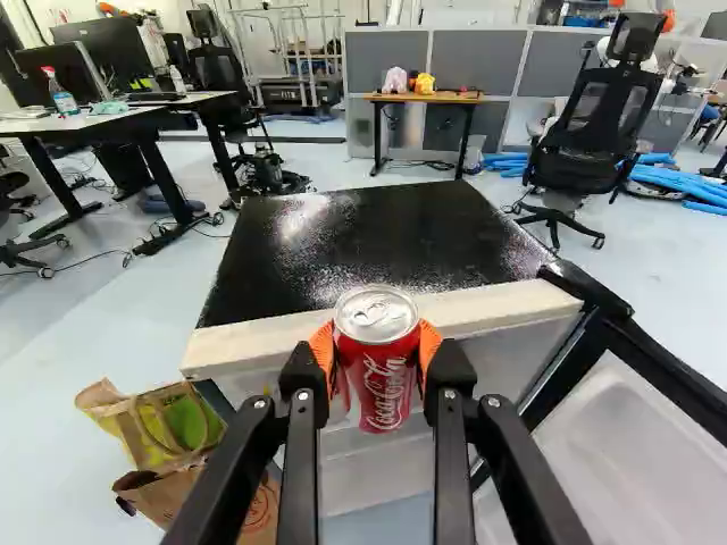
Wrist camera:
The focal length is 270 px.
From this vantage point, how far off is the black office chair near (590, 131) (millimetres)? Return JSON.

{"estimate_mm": 1407}

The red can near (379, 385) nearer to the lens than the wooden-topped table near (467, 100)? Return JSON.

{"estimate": true}

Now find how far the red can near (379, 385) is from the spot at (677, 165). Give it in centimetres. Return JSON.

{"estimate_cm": 454.1}

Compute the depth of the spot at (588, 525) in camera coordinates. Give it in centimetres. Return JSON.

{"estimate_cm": 30.6}

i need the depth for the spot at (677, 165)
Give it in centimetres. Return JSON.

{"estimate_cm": 288.7}

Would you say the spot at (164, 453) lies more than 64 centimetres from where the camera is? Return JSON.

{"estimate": true}

